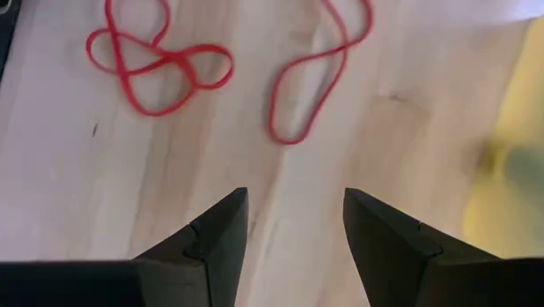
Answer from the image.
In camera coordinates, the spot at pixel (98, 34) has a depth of 138 mm.
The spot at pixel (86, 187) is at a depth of 141 mm.
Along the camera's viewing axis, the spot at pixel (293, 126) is 163 mm out.
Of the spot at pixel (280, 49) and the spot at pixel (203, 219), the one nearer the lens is the spot at pixel (203, 219).
